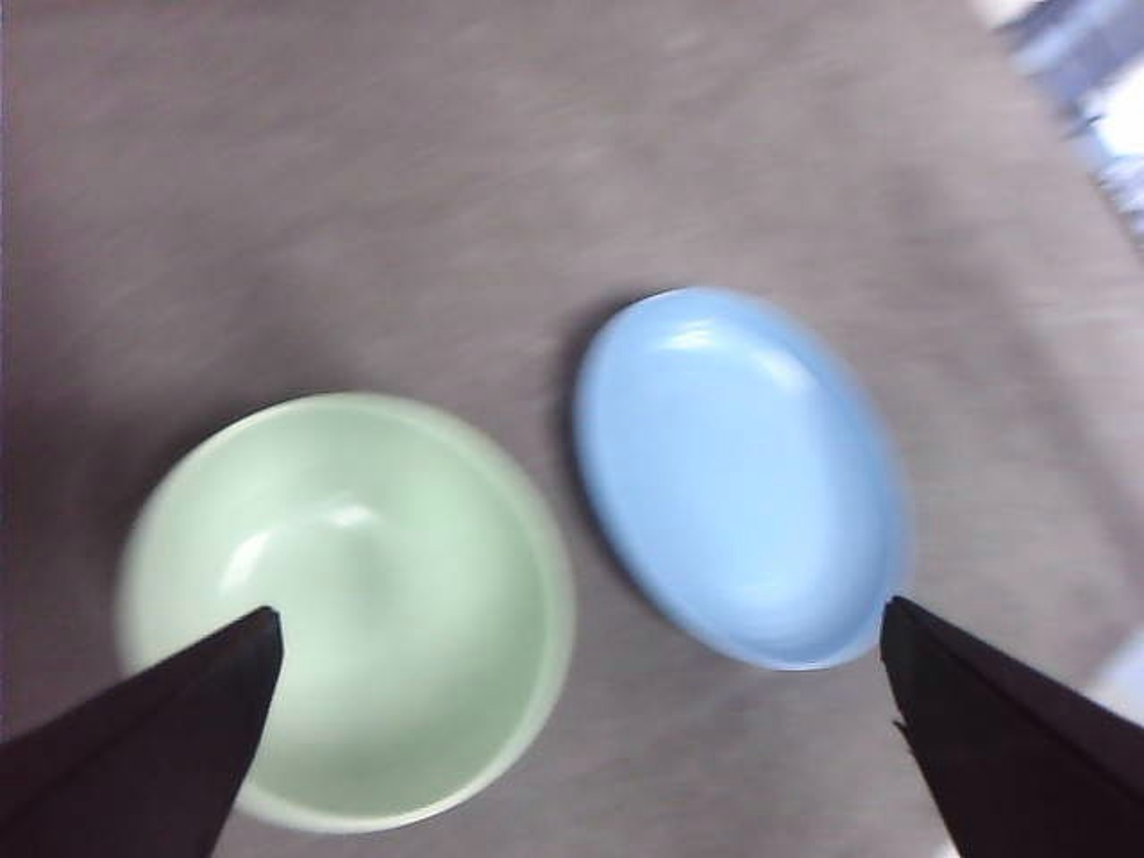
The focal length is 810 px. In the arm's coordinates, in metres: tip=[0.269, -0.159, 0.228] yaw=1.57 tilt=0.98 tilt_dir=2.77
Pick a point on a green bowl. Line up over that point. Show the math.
Green bowl: pixel (349, 610)
Spot straight below the gripper: (313, 785)
Offset right in the image ≈ 0.003 m
Offset up in the image ≈ 0.061 m
Image right, in the arm's axes = (cos(yaw), sin(yaw)) = (cos(1.57), sin(1.57)) = (0.001, 1.000)
Image up, in the arm's axes = (-sin(yaw), cos(yaw)) = (-1.000, 0.001)
Move = offset right × image right + offset up × image up = 0.003 × (0.001, 1.000) + 0.061 × (-1.000, 0.001) = (-0.061, 0.003) m
New position = tip + move = (0.269, -0.159) + (-0.061, 0.003) = (0.208, -0.156) m
Length of the move = √((-0.061)² + 0.003²) = 0.061 m
Lined up to begin with (within 0.02 m)? 0.061 ≥ 0.02, so no
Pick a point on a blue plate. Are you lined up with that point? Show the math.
Blue plate: pixel (737, 472)
Spot straight below the gripper: (313, 785)
Offset right in the image ≈ 0.191 m
Offset up in the image ≈ 0.159 m
Image right, in the arm's axes = (cos(yaw), sin(yaw)) = (cos(1.57), sin(1.57)) = (0.001, 1.000)
Image up, in the arm's axes = (-sin(yaw), cos(yaw)) = (-1.000, 0.001)
Move = offset right × image right + offset up × image up = 0.191 × (0.001, 1.000) + 0.159 × (-1.000, 0.001) = (-0.159, 0.191) m
New position = tip + move = (0.269, -0.159) + (-0.159, 0.191) = (0.110, 0.032) m
Length of the move = √((-0.159)² + 0.191²) = 0.249 m
Lined up (within 0.02 m)? 0.249 ≥ 0.02, so no
